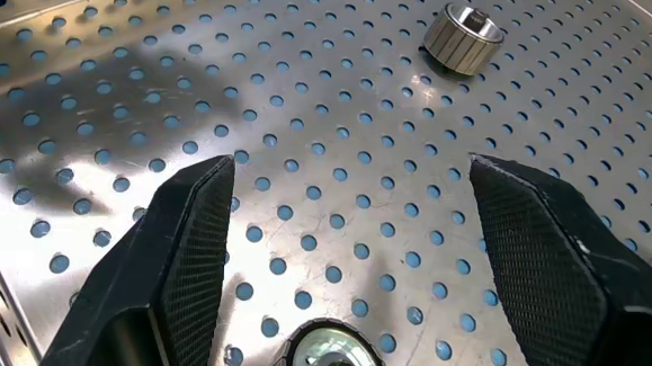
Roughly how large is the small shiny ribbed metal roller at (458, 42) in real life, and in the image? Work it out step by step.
Real size: about 3.3 cm
Opposite edges: (441, 63), (484, 12)
Size in pixels = sqrt((484 - 441)^2 + (63 - 12)^2) = 67 px
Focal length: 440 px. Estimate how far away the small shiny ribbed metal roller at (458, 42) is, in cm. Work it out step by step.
Distance from the camera = focal length * real size / size in pixels = 440 * 3.3 / 67 = 21.7 cm
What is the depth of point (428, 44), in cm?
23.1
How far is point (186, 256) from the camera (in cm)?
6.8
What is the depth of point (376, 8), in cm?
25.2
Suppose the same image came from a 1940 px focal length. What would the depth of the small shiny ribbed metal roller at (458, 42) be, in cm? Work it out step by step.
Distance from the camera = focal length * real size / size in pixels = 1940 * 3.3 / 67 = 95.6 cm
